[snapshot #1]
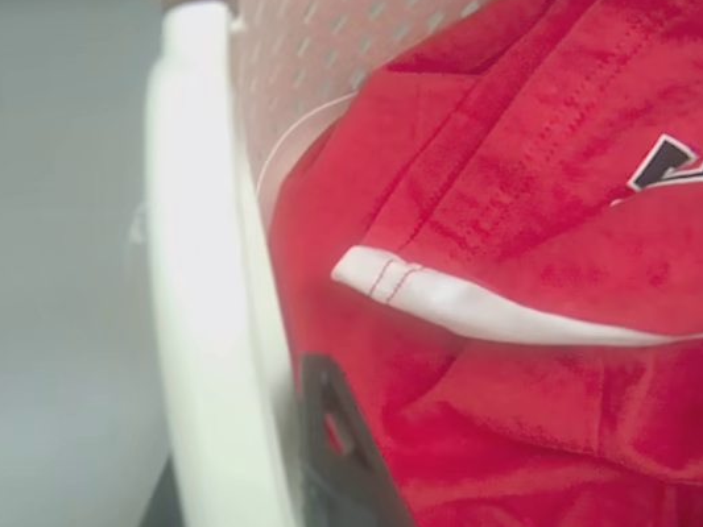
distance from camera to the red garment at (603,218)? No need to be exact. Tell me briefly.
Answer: 17 centimetres, roughly.
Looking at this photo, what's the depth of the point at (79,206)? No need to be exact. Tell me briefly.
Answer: Around 43 centimetres.
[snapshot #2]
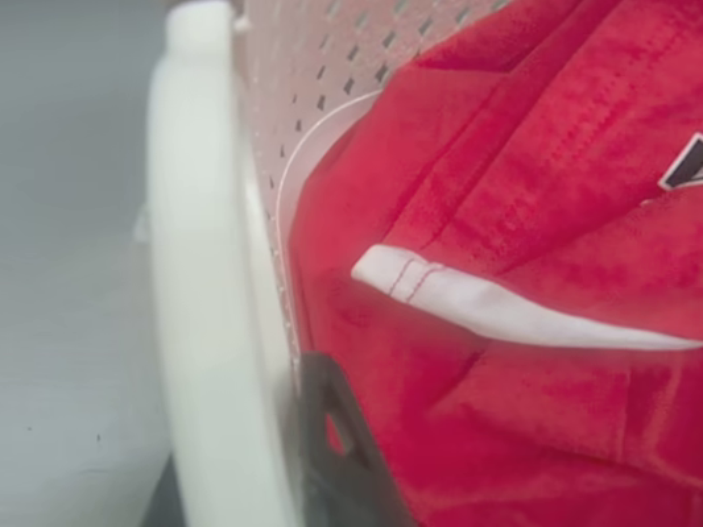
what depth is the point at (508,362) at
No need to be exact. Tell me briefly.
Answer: About 17 centimetres from the camera.
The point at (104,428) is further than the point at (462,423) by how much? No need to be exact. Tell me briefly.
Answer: About 4 centimetres further away.
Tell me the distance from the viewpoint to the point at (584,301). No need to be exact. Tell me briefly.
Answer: Estimated at 15 centimetres.
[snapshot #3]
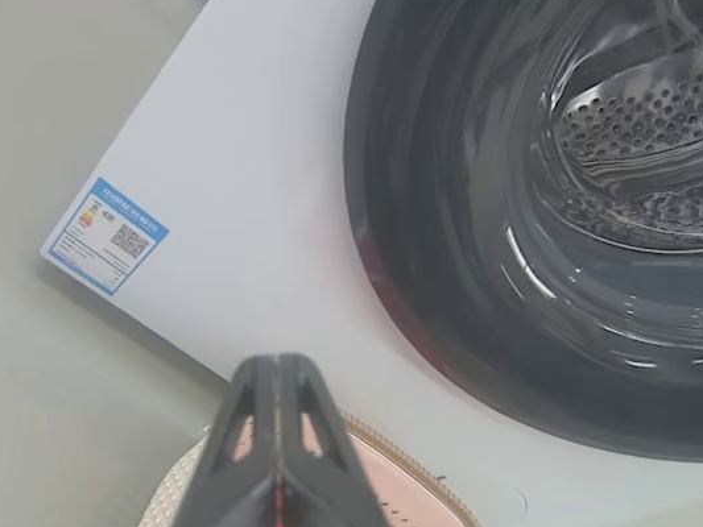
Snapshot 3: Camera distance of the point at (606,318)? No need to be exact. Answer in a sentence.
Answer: The point at (606,318) sits about 48 centimetres away.
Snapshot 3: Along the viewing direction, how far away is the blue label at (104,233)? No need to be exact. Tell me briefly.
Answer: Approximately 53 centimetres.
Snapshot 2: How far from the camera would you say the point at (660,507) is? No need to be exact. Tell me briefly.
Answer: Close to 17 centimetres.
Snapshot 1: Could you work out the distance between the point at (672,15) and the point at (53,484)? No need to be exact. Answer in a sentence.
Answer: My estimate is 39 centimetres.
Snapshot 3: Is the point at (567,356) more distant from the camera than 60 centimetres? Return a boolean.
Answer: false
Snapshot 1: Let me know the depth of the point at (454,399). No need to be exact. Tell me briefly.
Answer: Roughly 17 centimetres.
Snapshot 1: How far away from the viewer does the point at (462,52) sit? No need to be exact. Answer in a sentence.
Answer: I'd estimate 20 centimetres.
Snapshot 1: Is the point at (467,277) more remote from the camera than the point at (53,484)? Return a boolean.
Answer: false
